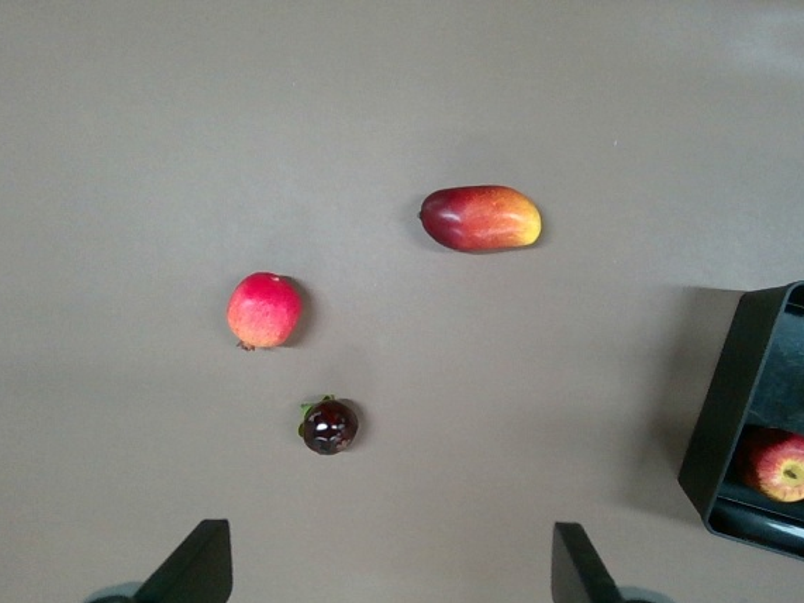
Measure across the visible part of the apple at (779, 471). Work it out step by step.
True size: about 6.7 cm
Opposite edges: (771, 498), (791, 432)
Apparent size = sqrt((791 - 771)^2 + (498 - 432)^2) = 69 px
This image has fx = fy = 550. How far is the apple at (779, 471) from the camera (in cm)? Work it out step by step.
Distance from the camera = focal length * true size / apparent size = 550 * 6.7 / 69 = 53.4 cm
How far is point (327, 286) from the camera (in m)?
0.61
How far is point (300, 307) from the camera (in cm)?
59.0
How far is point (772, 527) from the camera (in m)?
0.57
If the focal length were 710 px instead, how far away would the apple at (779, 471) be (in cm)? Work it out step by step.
Distance from the camera = focal length * true size / apparent size = 710 * 6.7 / 69 = 68.9 cm
